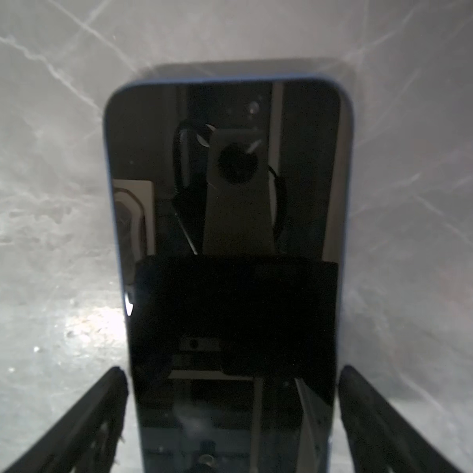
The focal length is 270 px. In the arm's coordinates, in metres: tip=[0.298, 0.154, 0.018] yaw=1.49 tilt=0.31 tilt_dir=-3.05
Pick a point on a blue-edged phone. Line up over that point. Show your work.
Blue-edged phone: pixel (226, 164)
Spot straight below the gripper: (224, 381)
Gap right in the image ≈ 0.001 m
Gap up in the image ≈ 0.070 m
Image right, in the arm's axes = (cos(yaw), sin(yaw)) = (cos(1.49), sin(1.49)) = (0.081, 0.997)
Image up, in the arm's axes = (-sin(yaw), cos(yaw)) = (-0.997, 0.081)
Move = gap right × image right + gap up × image up = 0.001 × (0.081, 0.997) + 0.070 × (-0.997, 0.081) = (-0.070, 0.007) m
Target = tip + move = (0.298, 0.154) + (-0.070, 0.007) = (0.228, 0.161) m
Length of the move = √((-0.070)² + 0.007²) = 0.070 m
Already lined up (within 0.02 m)? 0.070 ≥ 0.02, so no
